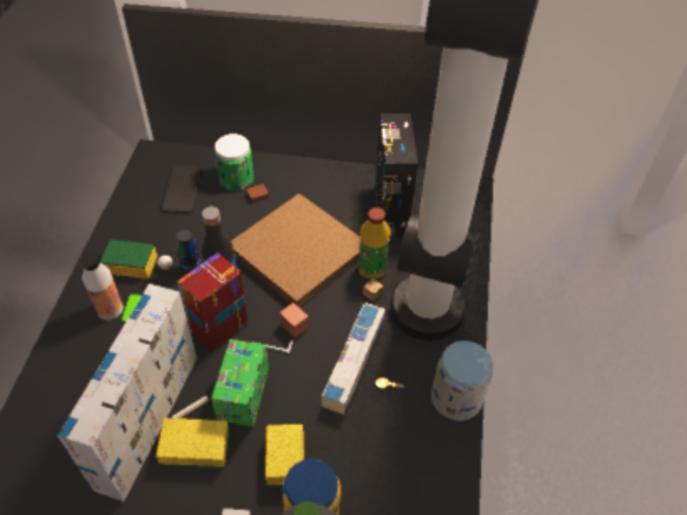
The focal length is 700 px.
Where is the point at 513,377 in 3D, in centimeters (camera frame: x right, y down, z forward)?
(53.2, 37.7, 224.4)

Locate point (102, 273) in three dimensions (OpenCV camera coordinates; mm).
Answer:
(-445, 29, 1261)

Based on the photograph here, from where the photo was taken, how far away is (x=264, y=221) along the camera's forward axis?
1.485 metres

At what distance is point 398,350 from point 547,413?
1035 mm

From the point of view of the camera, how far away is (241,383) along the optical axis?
3.832ft

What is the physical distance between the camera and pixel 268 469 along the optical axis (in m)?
1.115

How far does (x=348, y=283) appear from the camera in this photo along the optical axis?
1416mm

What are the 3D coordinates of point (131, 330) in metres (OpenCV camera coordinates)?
(-0.337, 0.115, 1.083)

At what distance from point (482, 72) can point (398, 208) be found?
0.556 m

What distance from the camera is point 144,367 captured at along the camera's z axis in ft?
3.498

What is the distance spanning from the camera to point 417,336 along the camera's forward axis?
1323 millimetres

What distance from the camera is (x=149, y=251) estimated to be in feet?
4.622

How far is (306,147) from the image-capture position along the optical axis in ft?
5.758

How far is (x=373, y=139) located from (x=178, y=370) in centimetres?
77.9

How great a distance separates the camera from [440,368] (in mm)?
1165
